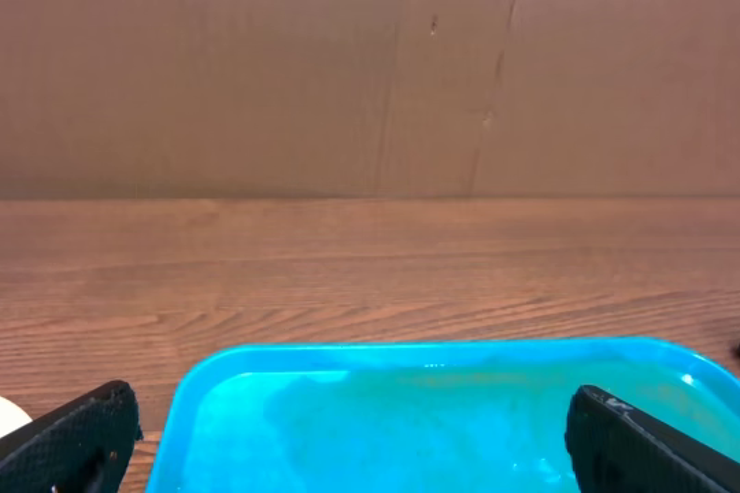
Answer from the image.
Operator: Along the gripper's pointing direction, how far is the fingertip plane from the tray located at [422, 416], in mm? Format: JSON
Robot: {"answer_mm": 151}
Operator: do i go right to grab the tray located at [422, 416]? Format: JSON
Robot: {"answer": true}
